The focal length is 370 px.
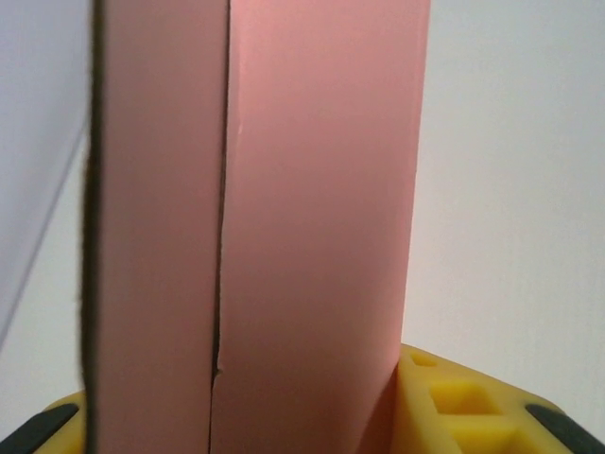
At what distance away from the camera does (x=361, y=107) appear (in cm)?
6.8

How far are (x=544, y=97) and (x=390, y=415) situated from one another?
0.760 ft

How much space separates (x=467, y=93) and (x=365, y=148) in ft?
0.727

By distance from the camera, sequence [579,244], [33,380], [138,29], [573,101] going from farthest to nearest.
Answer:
[33,380]
[573,101]
[579,244]
[138,29]

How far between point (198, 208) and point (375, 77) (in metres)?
0.040

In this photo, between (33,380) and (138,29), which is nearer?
(138,29)

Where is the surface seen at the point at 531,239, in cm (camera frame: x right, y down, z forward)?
(12.9, 0.7, 20.4)

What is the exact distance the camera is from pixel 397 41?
0.068 m

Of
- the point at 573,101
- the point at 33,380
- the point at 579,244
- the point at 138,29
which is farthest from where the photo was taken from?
the point at 33,380

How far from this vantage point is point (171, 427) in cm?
6.9

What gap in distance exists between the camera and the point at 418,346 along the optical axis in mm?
215

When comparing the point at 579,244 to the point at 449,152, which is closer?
the point at 579,244

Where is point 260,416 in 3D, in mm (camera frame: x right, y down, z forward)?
(-7, 36, 70)

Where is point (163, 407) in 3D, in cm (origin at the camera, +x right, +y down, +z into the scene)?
(-2.5, 3.3, 6.8)

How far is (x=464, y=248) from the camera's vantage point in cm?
22.0

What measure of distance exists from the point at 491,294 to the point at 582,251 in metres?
0.050

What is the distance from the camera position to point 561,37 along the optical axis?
0.232 meters

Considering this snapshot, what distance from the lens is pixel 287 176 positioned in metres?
0.067

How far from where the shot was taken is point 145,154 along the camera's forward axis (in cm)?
6.3

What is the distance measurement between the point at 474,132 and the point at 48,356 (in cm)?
42.5

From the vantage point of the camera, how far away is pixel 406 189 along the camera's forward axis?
7.1 cm

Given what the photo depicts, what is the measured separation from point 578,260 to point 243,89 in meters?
0.205

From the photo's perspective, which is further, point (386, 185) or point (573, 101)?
point (573, 101)
